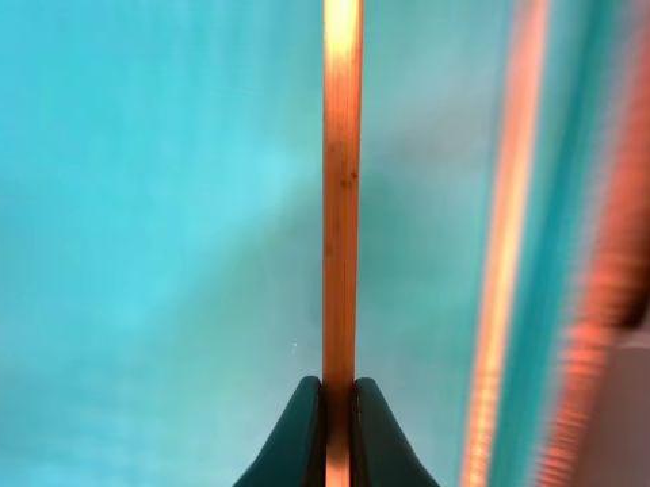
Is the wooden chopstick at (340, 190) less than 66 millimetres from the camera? no
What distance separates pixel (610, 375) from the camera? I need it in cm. ~19.1 centimetres
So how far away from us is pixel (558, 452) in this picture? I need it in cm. ~19.7 centimetres
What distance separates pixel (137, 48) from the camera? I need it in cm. ~21.1 centimetres
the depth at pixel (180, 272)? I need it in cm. ~21.8 centimetres
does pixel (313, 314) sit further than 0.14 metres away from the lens yes
